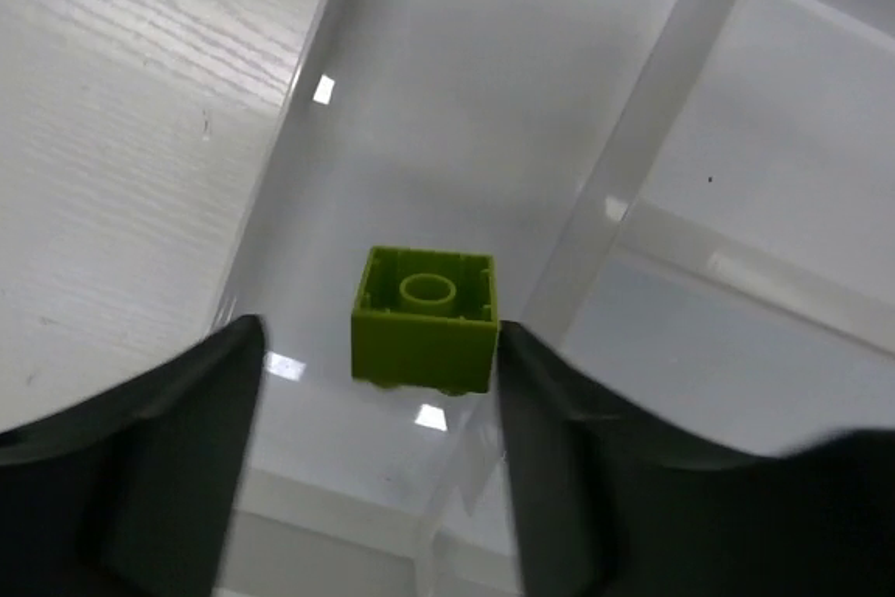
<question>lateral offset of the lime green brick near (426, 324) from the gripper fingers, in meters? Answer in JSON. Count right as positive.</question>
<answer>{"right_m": 0.012}</answer>
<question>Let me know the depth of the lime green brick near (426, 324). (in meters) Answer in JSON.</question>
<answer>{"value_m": 0.134}</answer>
